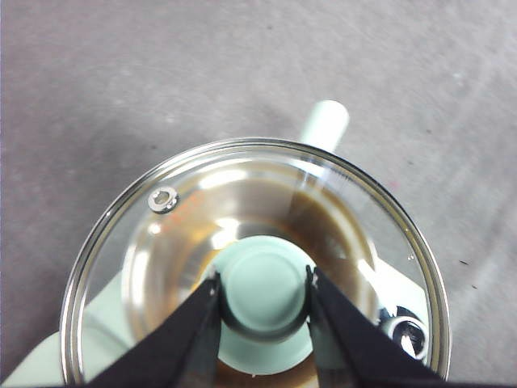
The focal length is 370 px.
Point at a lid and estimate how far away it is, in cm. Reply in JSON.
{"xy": [189, 218], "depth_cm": 16.8}
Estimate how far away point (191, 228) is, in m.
0.17
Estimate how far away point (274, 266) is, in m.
0.12
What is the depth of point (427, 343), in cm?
15.5
